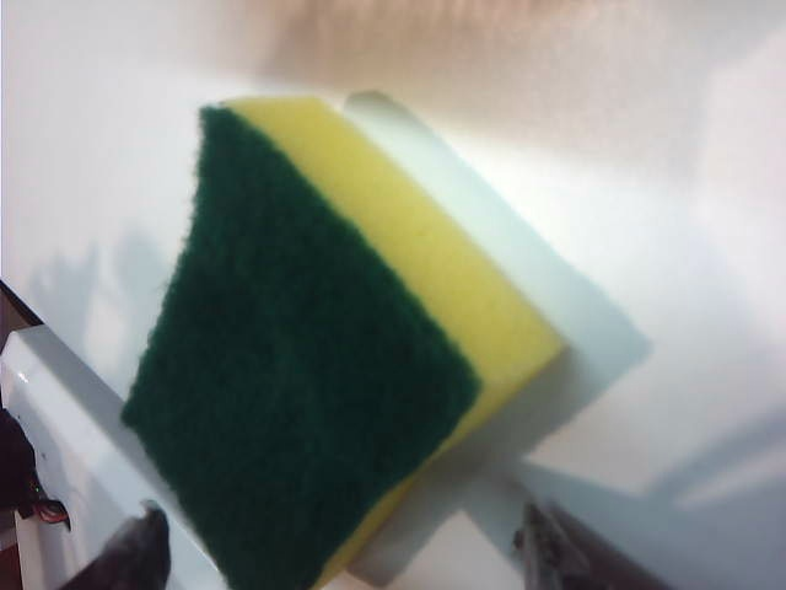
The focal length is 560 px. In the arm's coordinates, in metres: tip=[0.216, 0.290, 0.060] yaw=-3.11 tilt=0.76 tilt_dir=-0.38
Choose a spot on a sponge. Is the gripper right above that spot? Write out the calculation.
Sponge: pixel (308, 370)
Where the gripper would land: (370, 496)
Error right in the picture ≈ -0.015 m
Error up in the picture ≈ 0.019 m
Picture right, in the arm's axes = (cos(yaw), sin(yaw)) = (cos(-3.11), sin(-3.11)) = (-1.000, -0.032)
Picture up, in the arm's axes = (-sin(yaw), cos(yaw)) = (0.032, -1.000)
Move = error right · picture right + error up · picture up = -0.015 · (-1.000, -0.032) + 0.019 · (0.032, -1.000) = (0.016, -0.019) m
Goal = tip + move = (0.216, 0.290) + (0.016, -0.019) = (0.232, 0.271) m
Length of the move = √(0.016² + (-0.019)²) = 0.025 m
Lined up (within 0.02 m)? 0.025 ≥ 0.02, so no
